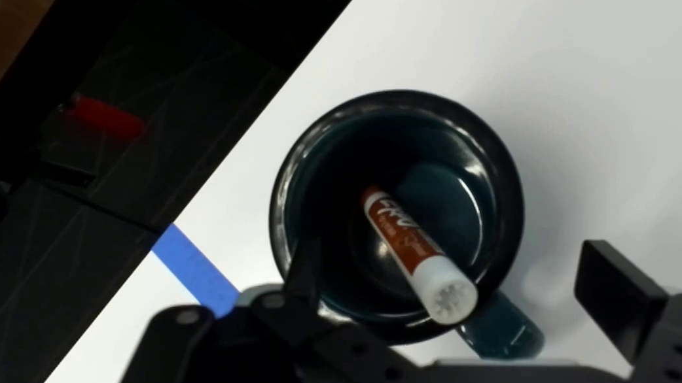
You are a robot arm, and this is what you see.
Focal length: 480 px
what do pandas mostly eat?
bamboo
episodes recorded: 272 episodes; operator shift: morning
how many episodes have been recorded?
272 episodes have been recorded.
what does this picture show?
it's a close view from above of a dark mug holding a marker, with a black gripper near it.
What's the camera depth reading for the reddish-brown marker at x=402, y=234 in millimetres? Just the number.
200
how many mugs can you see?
there is one mug.
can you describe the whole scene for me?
a dark teal mug sits on a white surface with a brown and white marker resting inside it. black gripper parts show along the bottom and right, and a strip of blue tape is stuck near the edge of the surface. beyond the edge there's a dark floor with something red on it or just above it.
